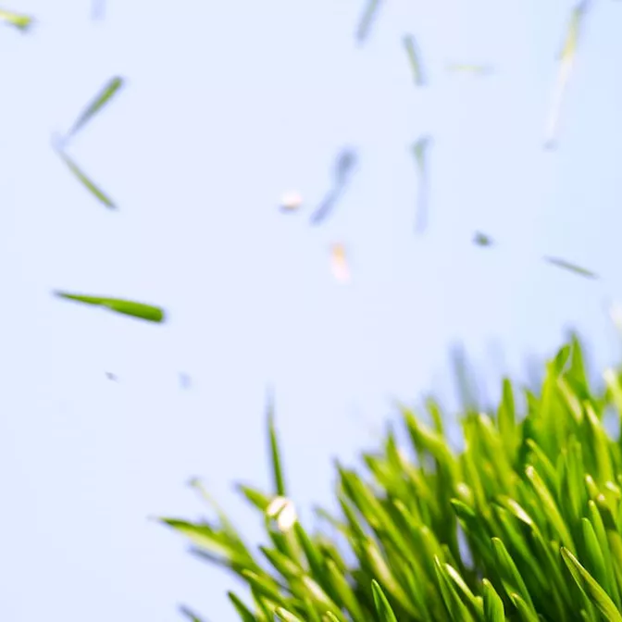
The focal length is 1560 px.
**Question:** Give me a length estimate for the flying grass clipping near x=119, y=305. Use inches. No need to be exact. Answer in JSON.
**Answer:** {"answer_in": 1}

